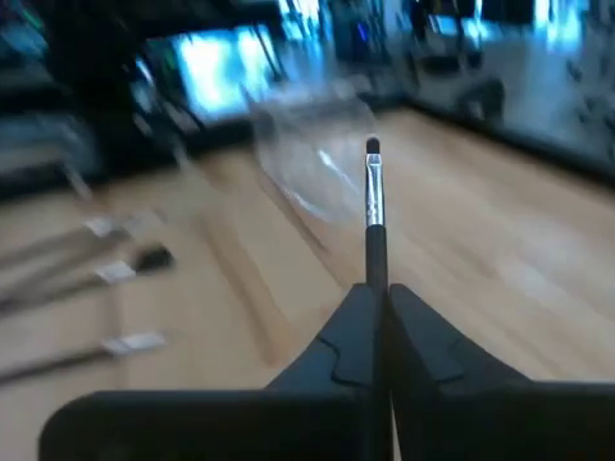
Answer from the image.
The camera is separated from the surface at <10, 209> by 17.1 inches.
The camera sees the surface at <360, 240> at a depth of 12.4 inches.
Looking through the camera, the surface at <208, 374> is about 8.9 inches away.
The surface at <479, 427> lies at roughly 1.9 inches from the camera.
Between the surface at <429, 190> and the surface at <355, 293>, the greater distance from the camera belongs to the surface at <429, 190>.
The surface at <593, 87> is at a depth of 125.5 inches.
